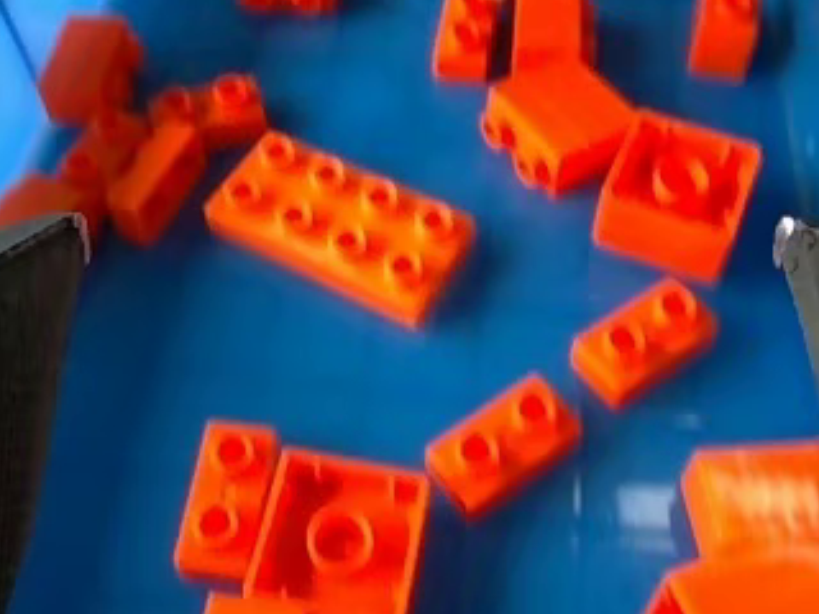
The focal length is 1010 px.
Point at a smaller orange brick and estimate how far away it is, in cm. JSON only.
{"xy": [664, 328], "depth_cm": 21.3}
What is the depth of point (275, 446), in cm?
19.9
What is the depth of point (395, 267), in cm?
22.3
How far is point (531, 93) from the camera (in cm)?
25.0
